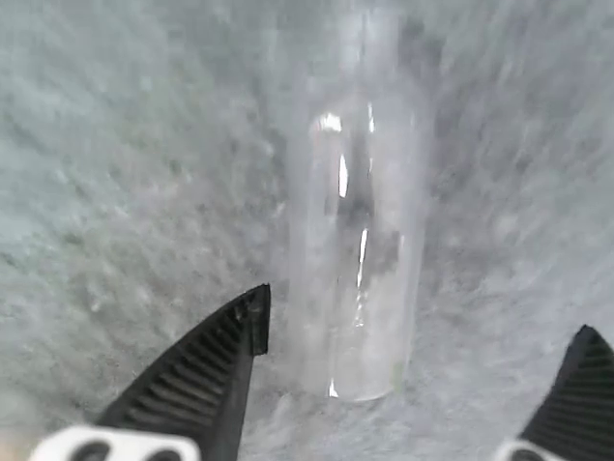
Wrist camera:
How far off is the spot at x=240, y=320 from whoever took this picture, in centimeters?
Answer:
11.2 centimeters
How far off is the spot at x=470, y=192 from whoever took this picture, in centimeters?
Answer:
16.1 centimeters
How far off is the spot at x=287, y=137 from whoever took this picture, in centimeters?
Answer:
14.8 centimeters
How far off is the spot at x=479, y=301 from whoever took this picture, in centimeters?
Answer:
17.7 centimeters
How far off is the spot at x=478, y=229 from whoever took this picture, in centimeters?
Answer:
16.6 centimeters
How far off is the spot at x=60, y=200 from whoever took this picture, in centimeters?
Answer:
14.9 centimeters
